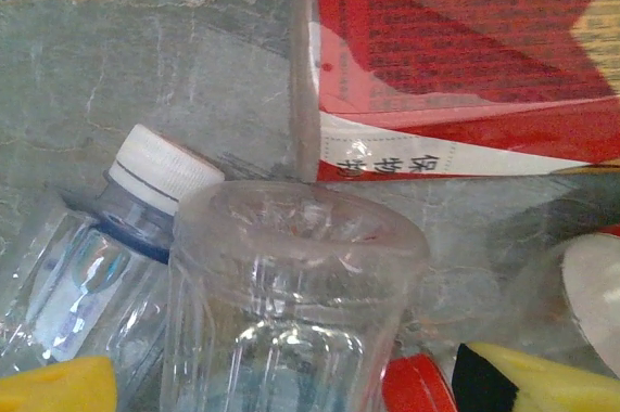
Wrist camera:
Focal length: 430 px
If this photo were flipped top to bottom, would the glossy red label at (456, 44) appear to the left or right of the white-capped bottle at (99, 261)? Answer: right
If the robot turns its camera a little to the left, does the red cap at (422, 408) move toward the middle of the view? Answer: no
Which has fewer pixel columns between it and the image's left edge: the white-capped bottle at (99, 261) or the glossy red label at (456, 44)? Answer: the white-capped bottle
